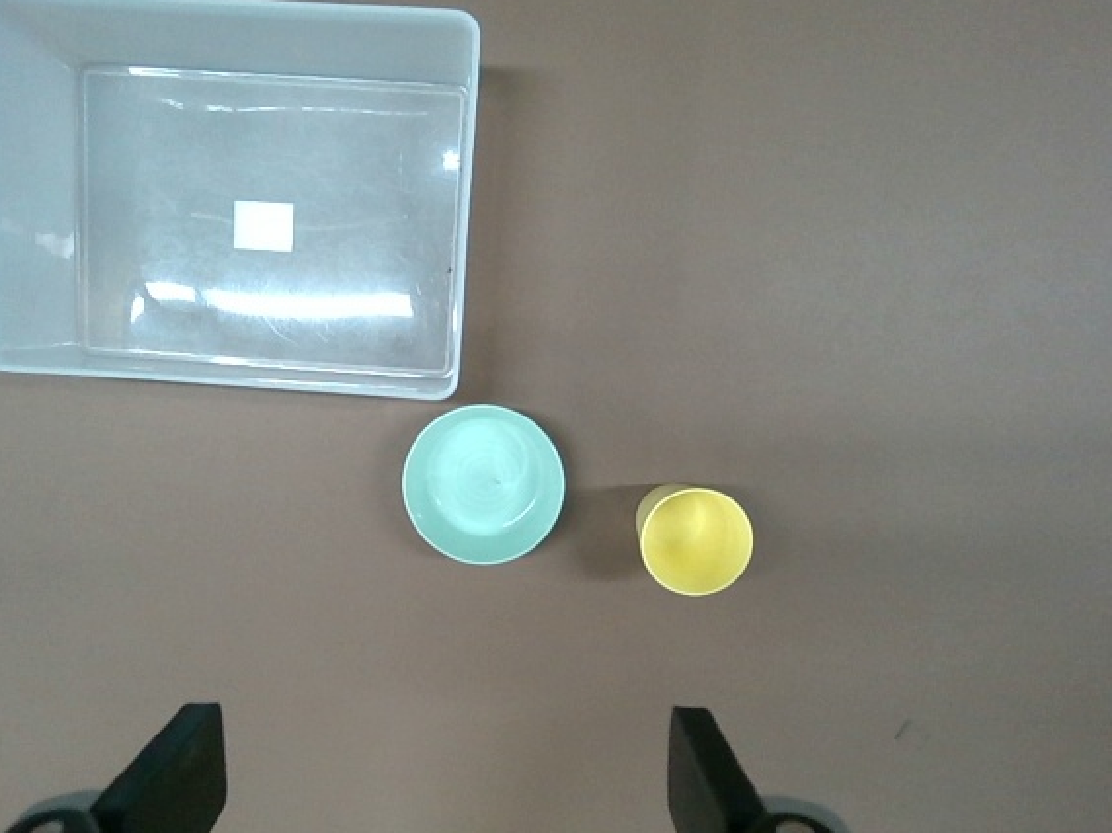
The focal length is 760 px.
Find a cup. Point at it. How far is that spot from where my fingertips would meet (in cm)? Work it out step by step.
Where the fingertips would meet: pixel (446, 752), depth ≈ 16.4 cm
Cup: pixel (693, 531), depth ≈ 56.2 cm
Forward = object depth − fingertip depth = 56.2 − 16.4 = 39.8 cm
Right of the fingertips ≈ 15.9 cm
Down from the fingertips ≈ -1.4 cm
Straight-line distance = √(forward² + right² + down²) = √(39.8² + 15.9² + (-1.4)²) = 42.9 cm
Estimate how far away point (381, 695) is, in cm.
62.0
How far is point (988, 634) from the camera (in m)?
0.603
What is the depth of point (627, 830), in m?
0.630
